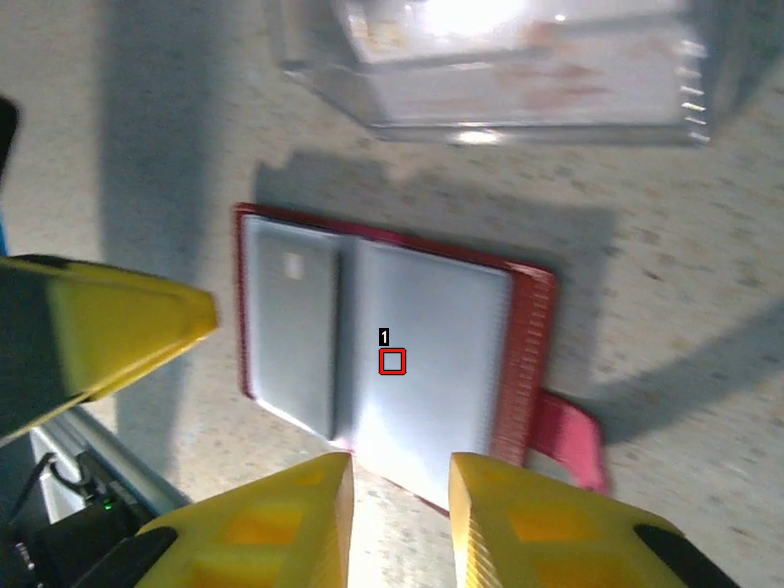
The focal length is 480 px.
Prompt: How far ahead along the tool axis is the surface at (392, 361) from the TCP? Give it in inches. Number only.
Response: 3.3

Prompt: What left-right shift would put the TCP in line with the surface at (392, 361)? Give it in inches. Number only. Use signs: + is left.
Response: 0.1

